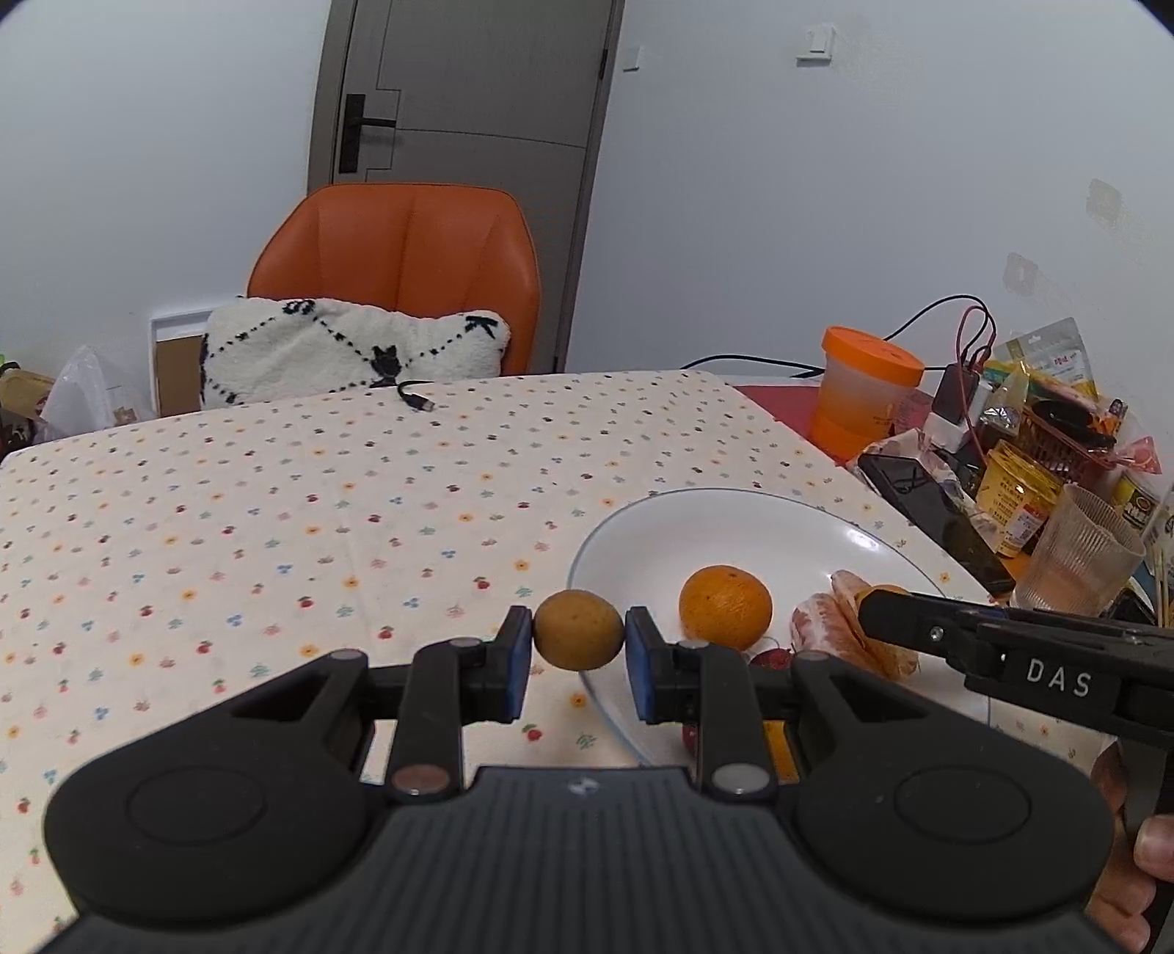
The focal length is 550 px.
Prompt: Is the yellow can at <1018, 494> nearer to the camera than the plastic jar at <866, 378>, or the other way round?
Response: The yellow can

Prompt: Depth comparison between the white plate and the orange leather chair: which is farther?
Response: The orange leather chair

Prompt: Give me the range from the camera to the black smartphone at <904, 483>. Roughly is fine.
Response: Around 0.40 metres

